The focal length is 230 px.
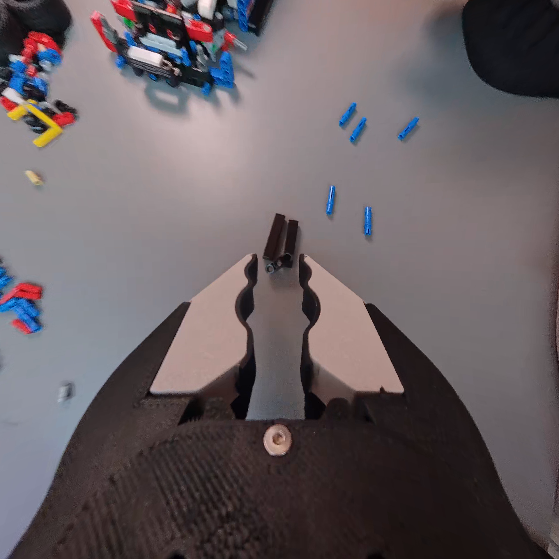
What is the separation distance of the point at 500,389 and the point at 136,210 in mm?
315

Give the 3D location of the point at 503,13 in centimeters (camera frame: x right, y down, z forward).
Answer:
(20.5, -24.3, 21.4)

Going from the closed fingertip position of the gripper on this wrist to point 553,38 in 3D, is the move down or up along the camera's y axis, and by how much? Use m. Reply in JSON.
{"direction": "up", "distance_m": 0.201}

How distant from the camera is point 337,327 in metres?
0.08

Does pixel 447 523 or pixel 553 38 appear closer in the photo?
pixel 447 523

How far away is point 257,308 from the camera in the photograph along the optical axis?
181 mm

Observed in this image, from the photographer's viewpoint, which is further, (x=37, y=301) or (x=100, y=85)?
(x=100, y=85)

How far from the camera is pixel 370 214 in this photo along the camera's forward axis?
0.631 feet

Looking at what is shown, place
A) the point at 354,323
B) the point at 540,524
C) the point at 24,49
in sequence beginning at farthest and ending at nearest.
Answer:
the point at 24,49 > the point at 540,524 > the point at 354,323

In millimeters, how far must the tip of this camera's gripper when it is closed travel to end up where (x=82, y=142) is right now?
201

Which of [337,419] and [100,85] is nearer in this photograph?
[337,419]

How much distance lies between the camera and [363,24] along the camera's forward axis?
0.23 m

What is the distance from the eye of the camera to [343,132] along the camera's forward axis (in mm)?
210

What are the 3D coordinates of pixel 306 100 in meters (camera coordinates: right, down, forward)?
(0.025, -0.164, 0.214)

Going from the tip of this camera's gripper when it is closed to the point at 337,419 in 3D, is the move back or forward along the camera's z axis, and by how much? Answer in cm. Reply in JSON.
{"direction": "back", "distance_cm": 9.6}

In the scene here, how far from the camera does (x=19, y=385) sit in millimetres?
165

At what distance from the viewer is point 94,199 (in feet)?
0.63

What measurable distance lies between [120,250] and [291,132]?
6.87 inches

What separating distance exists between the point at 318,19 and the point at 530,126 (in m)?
0.23

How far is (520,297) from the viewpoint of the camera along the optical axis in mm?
189

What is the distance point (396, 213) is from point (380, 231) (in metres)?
0.02

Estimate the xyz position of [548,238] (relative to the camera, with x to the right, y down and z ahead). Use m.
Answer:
(0.228, -0.034, 0.199)

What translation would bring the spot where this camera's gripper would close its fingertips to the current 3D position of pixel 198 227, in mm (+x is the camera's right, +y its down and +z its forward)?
(-66, -28, 38)

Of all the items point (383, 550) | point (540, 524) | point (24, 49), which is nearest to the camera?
point (383, 550)

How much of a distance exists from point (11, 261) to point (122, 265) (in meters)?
0.08

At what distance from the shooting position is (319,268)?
0.12 metres

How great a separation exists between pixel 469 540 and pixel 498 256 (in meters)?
0.23
